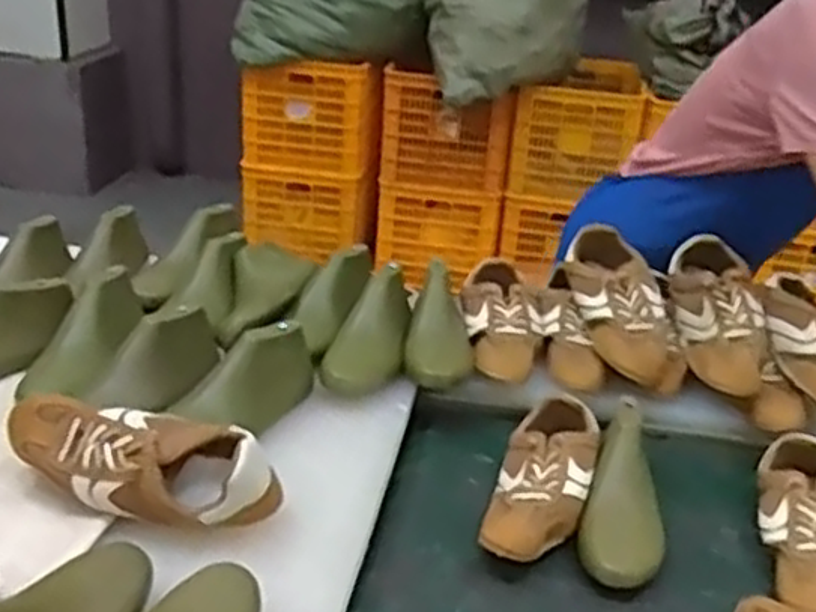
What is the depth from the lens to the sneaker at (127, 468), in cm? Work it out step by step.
Edge pixels: (9, 441), (282, 491)
True size parallel to the image plane ~ 26.6 cm
Size in the image = sqrt((282 - 9)**2 + (491 - 441)**2) = 278 px
Focal length ~ 980 px
Distance = focal length * true size / size in the image = 980 * 26.6 / 278 = 93.8 cm
